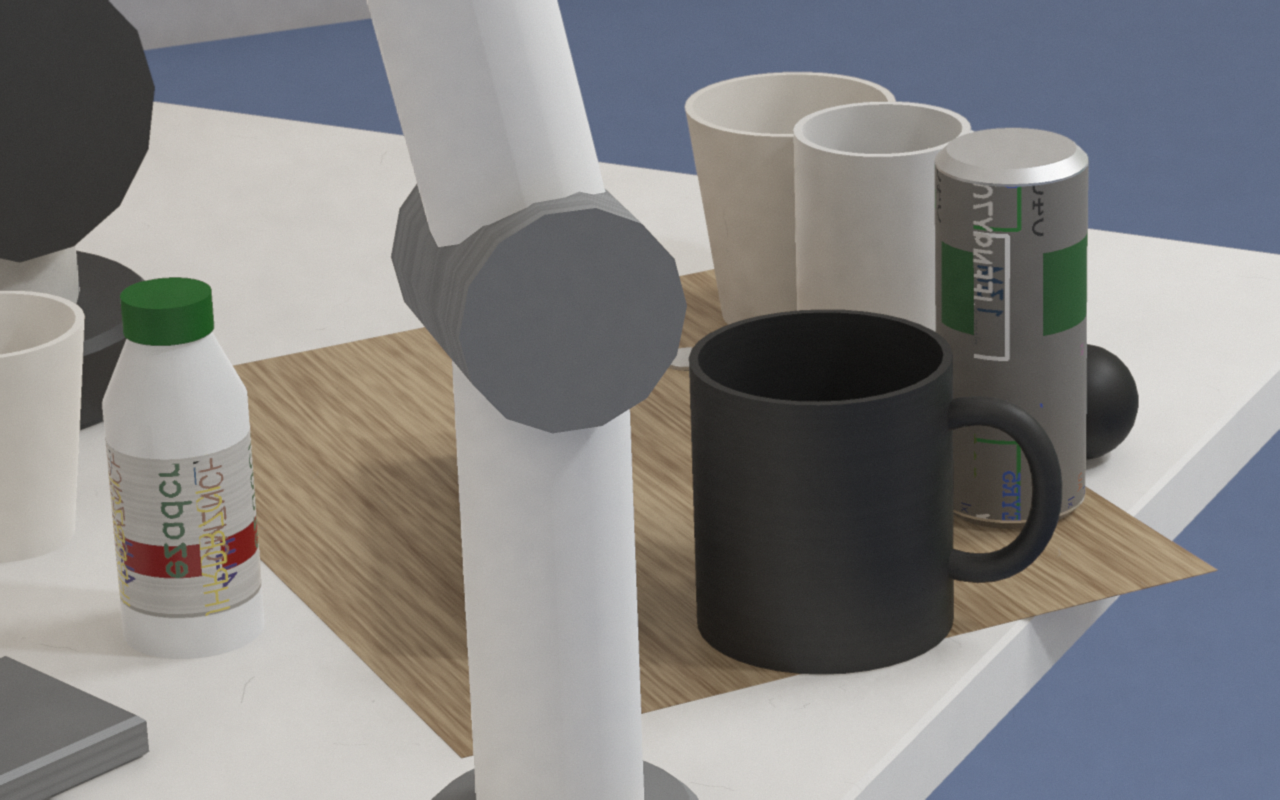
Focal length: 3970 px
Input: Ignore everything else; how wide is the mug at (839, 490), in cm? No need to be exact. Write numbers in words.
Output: twelve centimetres
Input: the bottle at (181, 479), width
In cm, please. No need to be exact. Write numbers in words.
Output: five centimetres
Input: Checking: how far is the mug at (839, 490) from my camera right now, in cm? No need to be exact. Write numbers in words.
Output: one hundred twenty-seven centimetres
